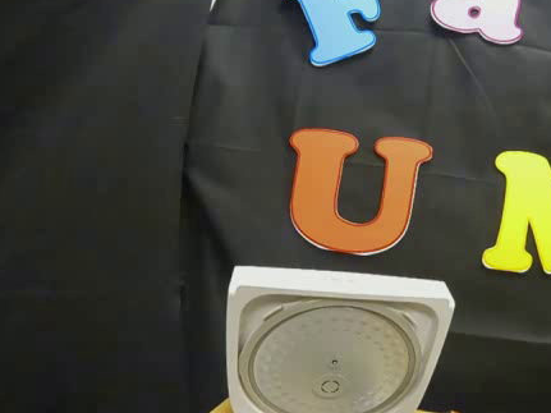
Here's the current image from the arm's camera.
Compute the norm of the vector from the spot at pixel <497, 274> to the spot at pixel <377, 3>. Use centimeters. 78.5
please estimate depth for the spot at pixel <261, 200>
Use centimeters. 93.5
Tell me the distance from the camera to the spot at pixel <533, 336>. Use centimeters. 69.5
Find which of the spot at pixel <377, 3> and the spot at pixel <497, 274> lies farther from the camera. spot at pixel <377, 3>
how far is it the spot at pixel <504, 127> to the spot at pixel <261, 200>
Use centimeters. 57.4
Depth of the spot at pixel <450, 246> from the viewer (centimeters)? 79.2
